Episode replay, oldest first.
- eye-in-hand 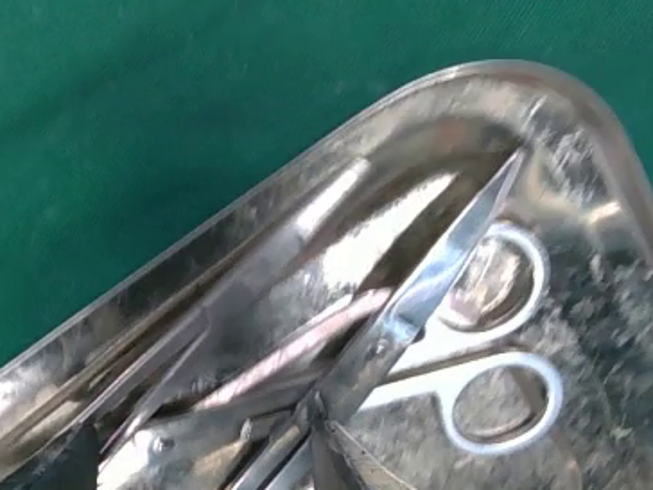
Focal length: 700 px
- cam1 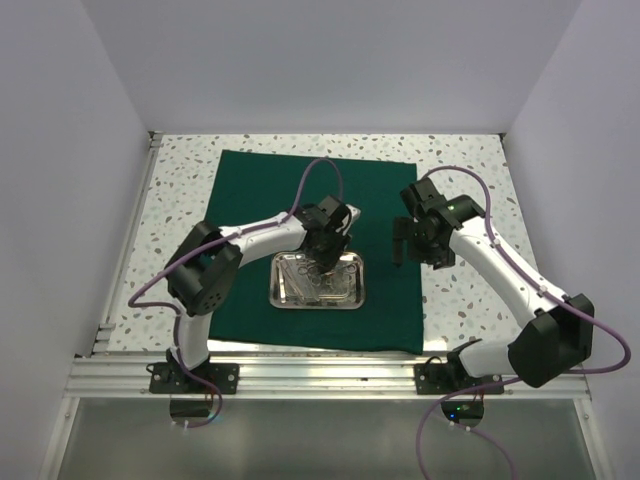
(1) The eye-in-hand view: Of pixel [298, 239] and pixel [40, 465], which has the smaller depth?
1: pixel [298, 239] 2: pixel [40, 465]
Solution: 2: pixel [40, 465]
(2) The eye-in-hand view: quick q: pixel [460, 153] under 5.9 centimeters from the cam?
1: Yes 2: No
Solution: 2: No
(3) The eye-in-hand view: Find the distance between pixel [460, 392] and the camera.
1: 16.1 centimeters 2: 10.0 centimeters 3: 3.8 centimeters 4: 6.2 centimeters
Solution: 1: 16.1 centimeters
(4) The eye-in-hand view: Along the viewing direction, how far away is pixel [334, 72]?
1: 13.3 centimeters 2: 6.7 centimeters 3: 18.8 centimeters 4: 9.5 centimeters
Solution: 1: 13.3 centimeters
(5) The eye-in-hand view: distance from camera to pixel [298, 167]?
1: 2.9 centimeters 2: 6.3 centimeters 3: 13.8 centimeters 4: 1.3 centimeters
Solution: 3: 13.8 centimeters
